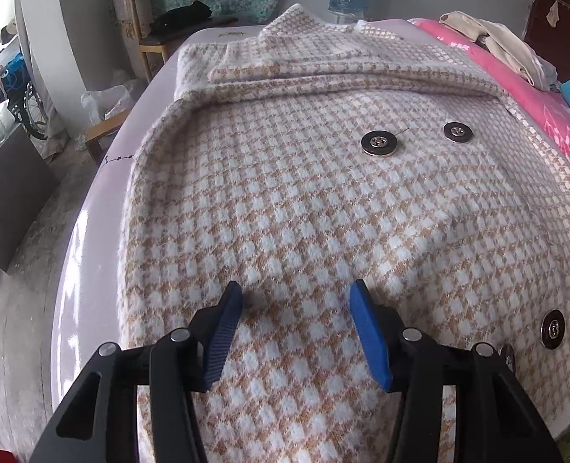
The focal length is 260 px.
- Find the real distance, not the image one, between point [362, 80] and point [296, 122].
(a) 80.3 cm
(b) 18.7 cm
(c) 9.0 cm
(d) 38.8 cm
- c
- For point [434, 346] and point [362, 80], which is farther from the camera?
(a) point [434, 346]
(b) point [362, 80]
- b
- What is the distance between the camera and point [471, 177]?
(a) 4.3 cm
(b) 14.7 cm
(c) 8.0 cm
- b
